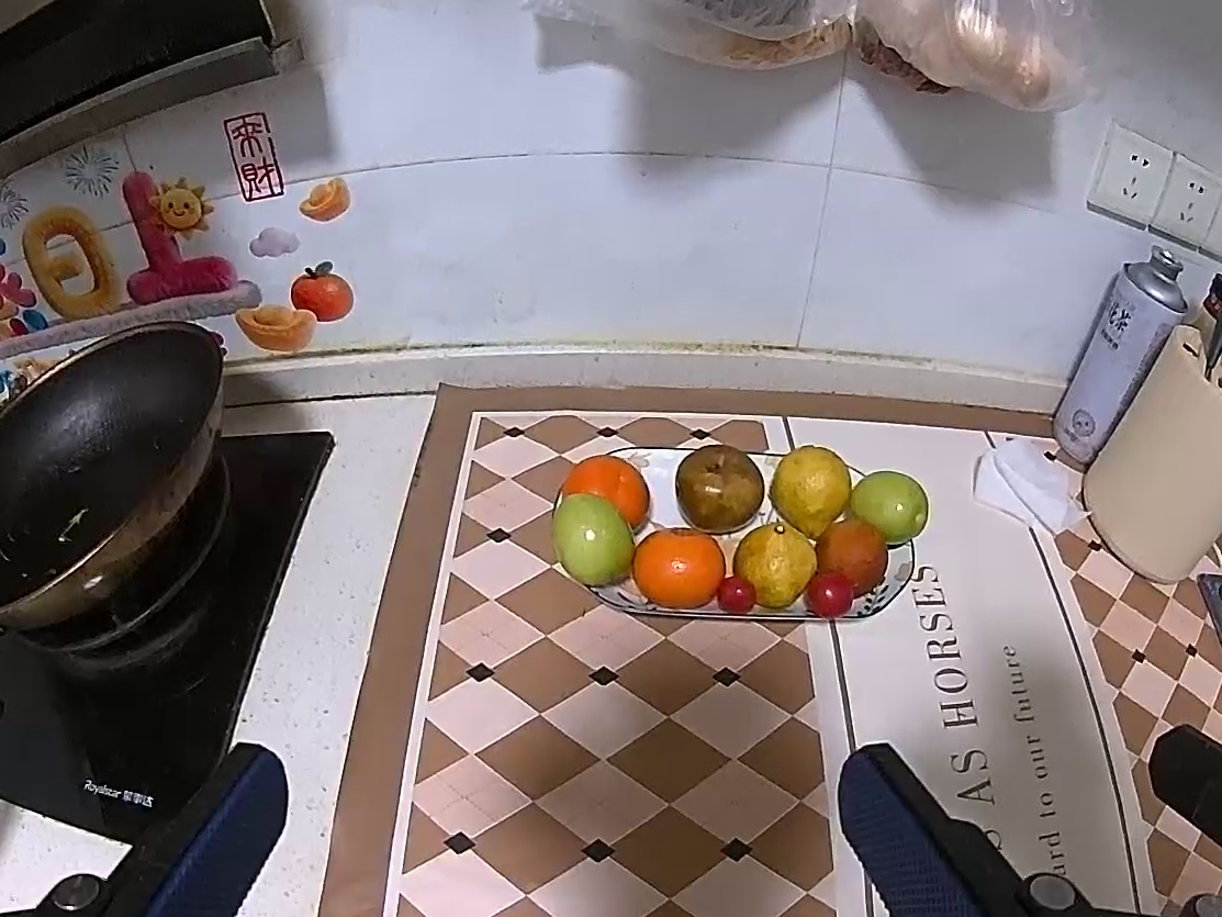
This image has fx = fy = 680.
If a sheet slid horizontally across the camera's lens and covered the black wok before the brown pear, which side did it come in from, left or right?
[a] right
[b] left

b

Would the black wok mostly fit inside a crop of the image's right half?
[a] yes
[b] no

b

